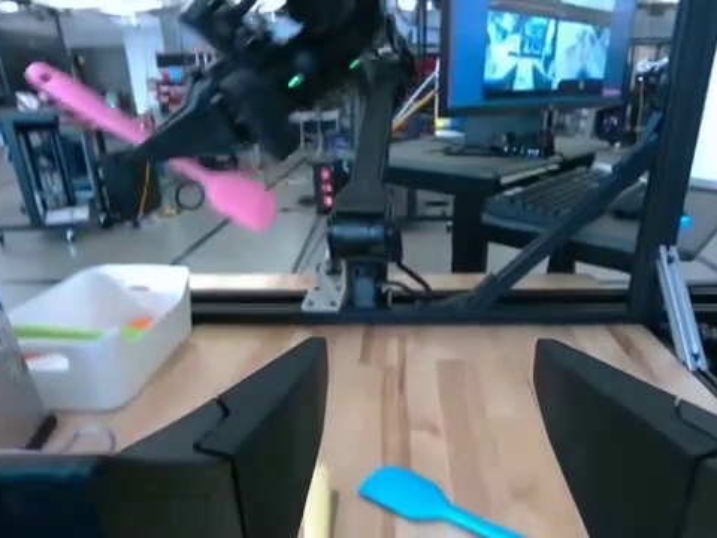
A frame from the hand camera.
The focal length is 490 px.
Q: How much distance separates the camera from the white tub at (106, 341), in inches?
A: 17.9in.
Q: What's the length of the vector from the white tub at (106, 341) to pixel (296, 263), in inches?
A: 110.2in.
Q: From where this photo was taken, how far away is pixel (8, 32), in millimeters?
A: 3795mm.
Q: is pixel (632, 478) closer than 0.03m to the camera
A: No.
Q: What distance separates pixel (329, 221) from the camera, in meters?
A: 0.601m.
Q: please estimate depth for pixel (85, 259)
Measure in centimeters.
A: 339.1cm.
